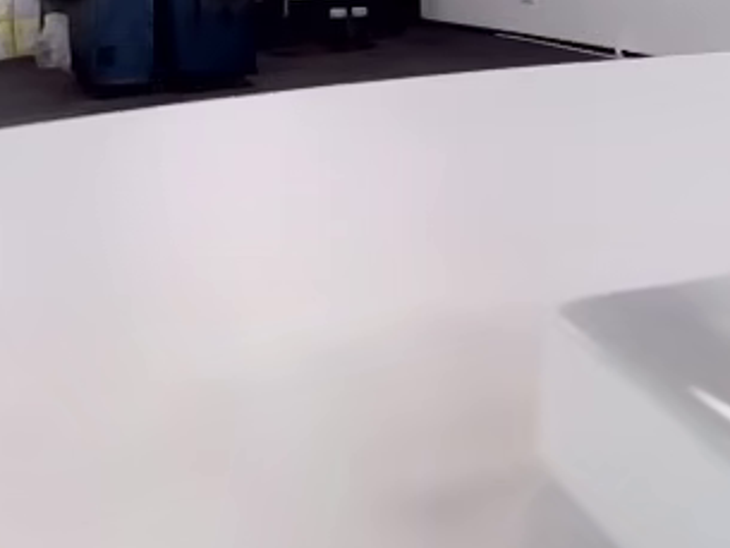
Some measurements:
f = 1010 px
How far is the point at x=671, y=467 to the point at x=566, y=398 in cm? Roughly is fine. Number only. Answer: 3
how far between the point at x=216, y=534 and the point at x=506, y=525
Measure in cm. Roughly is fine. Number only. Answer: 4
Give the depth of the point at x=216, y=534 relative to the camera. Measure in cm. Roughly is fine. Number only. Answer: 13
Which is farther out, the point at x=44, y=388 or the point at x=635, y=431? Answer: point at x=44, y=388
